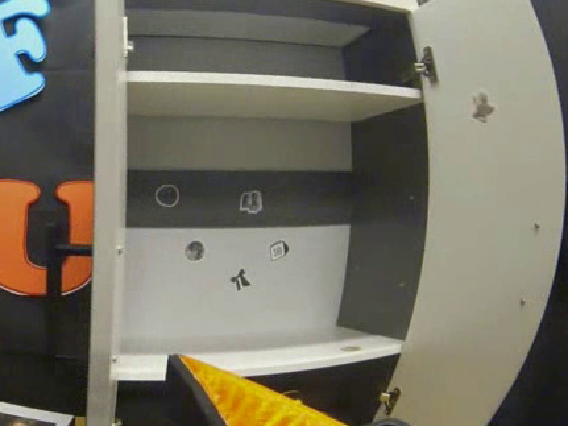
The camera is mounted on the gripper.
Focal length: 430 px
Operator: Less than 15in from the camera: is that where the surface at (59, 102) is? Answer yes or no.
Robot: no
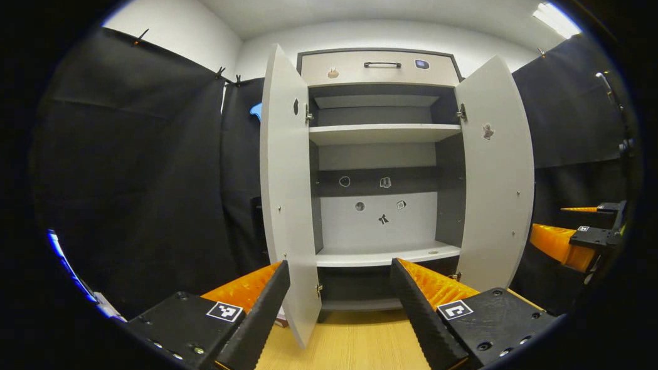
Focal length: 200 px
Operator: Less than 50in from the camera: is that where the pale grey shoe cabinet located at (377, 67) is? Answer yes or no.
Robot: yes
